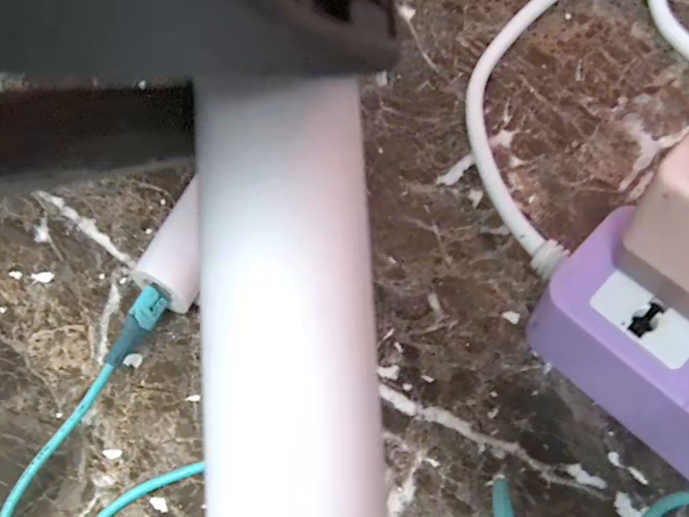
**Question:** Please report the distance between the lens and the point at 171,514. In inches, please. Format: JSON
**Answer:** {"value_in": 8.7}

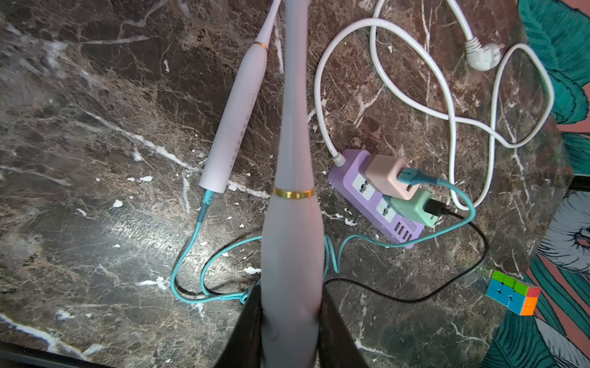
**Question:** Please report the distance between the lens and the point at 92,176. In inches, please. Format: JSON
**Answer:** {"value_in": 6.8}

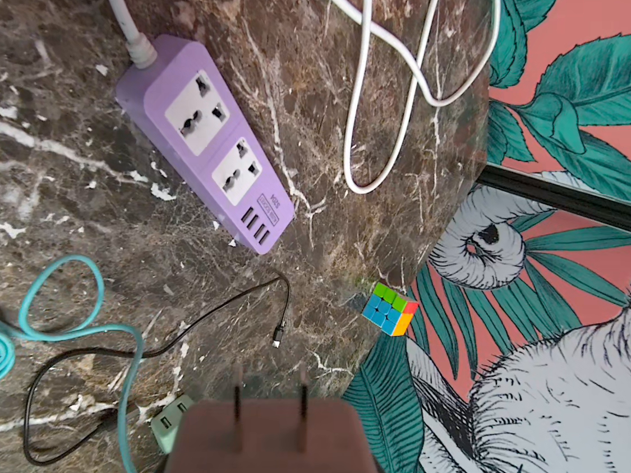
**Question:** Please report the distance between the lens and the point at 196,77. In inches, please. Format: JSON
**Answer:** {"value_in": 8.2}

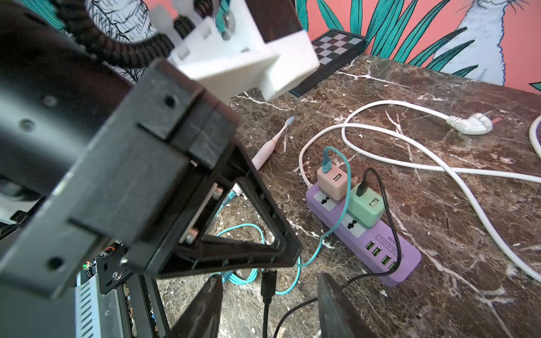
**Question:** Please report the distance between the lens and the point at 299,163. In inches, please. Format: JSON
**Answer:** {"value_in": 14.6}

